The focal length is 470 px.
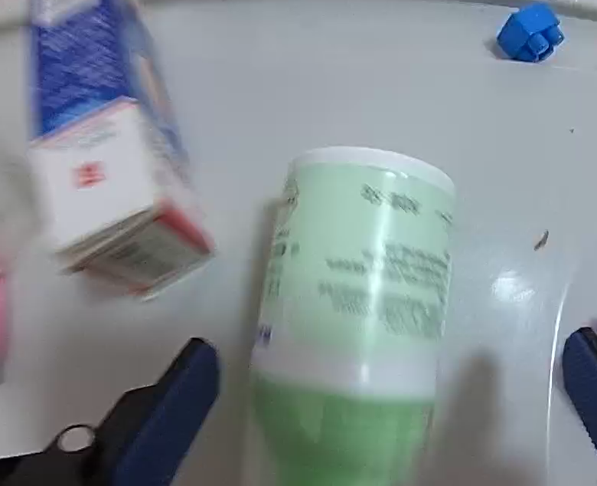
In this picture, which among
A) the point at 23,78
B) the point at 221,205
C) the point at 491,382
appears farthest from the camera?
the point at 23,78

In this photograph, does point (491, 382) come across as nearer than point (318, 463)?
No

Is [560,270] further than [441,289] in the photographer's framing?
Yes

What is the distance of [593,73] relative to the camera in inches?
6.22

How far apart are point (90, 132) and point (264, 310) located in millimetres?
61

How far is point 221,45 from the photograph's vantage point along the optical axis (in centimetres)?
17.4

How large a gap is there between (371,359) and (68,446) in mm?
65

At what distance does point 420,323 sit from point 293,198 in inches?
1.63

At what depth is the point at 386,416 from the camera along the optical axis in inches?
3.81

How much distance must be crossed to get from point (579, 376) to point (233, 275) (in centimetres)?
10.4

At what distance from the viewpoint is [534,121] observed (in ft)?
0.506

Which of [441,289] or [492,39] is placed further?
[492,39]

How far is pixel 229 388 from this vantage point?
0.139 meters

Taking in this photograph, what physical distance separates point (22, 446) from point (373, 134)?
6.69 inches

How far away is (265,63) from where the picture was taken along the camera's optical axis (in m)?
0.170

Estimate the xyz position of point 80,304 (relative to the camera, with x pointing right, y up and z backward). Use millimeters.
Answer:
(-76, -22, -150)

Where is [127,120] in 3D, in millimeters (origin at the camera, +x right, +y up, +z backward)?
(-43, 29, -108)

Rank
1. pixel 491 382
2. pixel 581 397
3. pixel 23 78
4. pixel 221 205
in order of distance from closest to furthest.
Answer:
pixel 581 397 < pixel 491 382 < pixel 221 205 < pixel 23 78

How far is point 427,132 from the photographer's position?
0.156m

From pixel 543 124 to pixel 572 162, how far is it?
0.72 inches

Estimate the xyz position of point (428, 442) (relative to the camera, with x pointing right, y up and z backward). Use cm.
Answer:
(3.7, -6.1, -12.9)

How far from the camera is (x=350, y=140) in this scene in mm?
158

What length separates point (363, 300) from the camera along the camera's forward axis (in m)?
0.100
